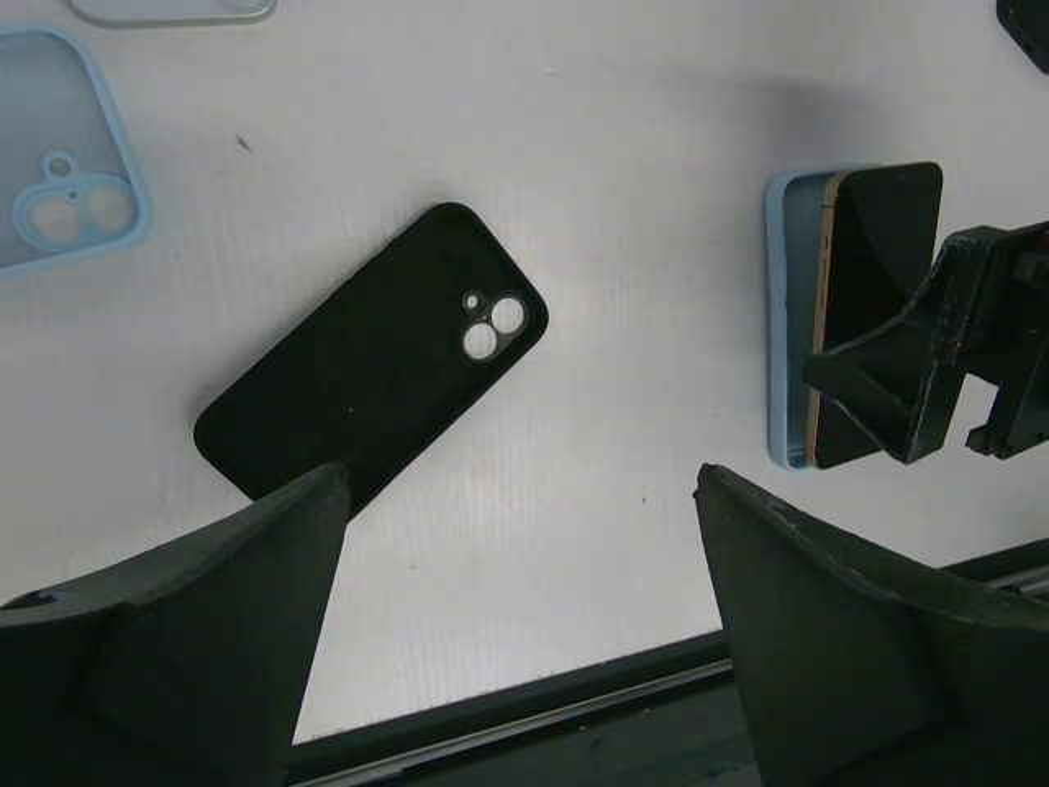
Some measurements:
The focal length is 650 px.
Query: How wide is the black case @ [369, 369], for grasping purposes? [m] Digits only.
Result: 0.077
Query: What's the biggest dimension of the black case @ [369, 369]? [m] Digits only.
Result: 0.151
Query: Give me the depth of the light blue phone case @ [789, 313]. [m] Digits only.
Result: 0.349
